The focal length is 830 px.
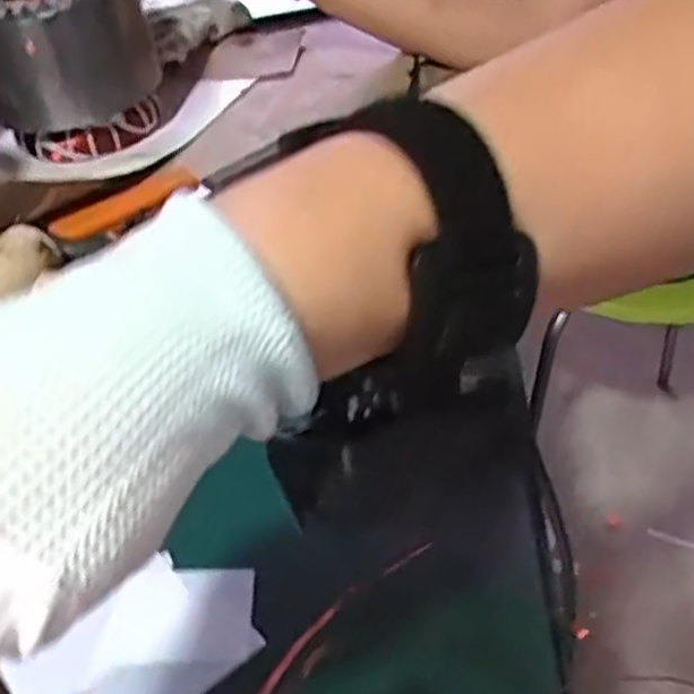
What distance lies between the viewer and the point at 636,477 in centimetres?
167.7

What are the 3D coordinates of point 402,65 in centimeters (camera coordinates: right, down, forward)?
(5.3, -27.2, 82.6)

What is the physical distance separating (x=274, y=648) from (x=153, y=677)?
0.05m

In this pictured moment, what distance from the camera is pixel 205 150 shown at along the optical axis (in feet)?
2.55

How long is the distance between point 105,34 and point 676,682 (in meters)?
1.03

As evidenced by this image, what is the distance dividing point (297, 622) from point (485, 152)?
0.767 ft

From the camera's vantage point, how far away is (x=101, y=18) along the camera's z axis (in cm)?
70.1

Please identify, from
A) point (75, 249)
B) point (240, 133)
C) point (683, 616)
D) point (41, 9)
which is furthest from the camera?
point (683, 616)

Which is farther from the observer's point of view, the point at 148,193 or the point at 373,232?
the point at 148,193

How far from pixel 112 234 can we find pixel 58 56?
17.1cm

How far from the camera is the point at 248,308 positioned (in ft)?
0.51

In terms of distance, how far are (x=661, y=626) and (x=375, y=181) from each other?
1155 mm

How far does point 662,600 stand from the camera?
3.915 ft

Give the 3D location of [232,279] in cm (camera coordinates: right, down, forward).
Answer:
(-2.1, -1.3, 15.6)

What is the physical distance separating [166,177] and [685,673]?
3.089 feet

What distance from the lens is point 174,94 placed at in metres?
0.88

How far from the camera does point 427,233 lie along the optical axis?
182 mm

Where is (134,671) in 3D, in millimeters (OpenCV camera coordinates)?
(-89, 135, 338)

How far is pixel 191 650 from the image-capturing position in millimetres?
343

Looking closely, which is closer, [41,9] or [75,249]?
[75,249]

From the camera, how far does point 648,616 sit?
1171mm

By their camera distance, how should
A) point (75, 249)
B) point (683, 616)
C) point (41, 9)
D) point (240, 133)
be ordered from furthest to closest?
point (683, 616)
point (240, 133)
point (41, 9)
point (75, 249)
